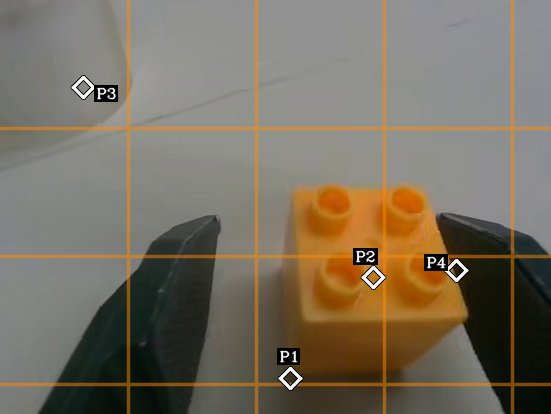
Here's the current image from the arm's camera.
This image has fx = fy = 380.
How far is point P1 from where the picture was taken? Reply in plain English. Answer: Point P1 sits 9.3 centimetres from the camera.
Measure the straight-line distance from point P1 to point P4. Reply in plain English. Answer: Measured point to point, point P1 and point P4 are 4.8 centimetres apart.
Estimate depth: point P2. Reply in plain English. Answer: Point P2 sits 7.6 centimetres from the camera.
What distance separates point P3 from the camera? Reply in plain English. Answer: The z-distance from the camera to point P3 is 14.2 centimetres.
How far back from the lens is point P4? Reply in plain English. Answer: The range from the camera to point P4 is 9.0 centimetres.
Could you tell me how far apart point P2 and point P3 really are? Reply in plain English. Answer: Taking depth into account, point P2 and point P3 are 12.6 centimetres apart.
